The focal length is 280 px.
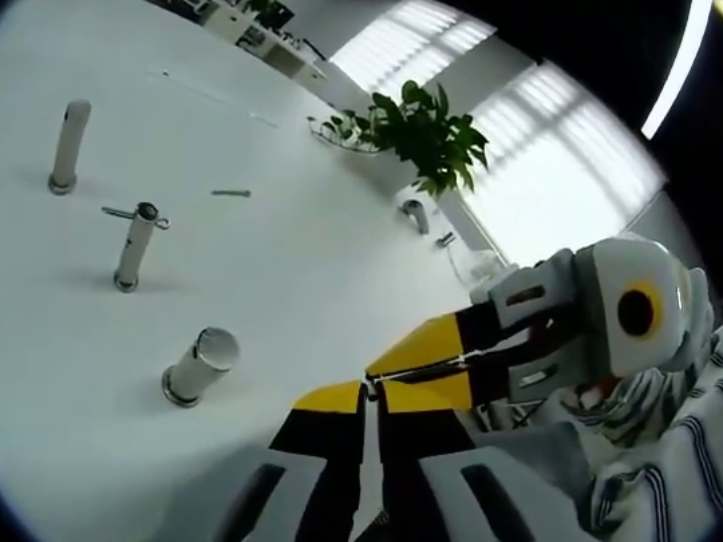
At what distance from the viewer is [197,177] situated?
240 mm

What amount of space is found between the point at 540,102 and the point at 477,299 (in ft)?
9.623

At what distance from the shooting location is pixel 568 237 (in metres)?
1.909

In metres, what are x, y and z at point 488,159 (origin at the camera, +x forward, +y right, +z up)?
(2.256, 1.152, 1.004)

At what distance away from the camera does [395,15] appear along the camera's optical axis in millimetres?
2791

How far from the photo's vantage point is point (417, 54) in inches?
104.67

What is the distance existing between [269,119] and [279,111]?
105 mm

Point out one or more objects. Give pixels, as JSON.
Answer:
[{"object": "cotter pin", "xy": [457, 363]}]

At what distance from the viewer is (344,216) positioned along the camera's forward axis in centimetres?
47.5

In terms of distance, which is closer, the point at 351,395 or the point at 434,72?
the point at 351,395

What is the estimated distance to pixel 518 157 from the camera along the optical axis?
211.5cm

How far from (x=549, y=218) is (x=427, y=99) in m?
1.914

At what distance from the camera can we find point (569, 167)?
6.132 feet

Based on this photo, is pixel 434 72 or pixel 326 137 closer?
pixel 326 137

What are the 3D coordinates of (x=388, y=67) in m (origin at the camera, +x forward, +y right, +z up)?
(2.849, 0.331, 2.518)

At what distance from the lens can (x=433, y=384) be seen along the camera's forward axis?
0.120 meters

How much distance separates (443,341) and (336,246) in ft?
0.906

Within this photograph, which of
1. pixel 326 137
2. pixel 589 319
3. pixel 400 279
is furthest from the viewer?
pixel 326 137
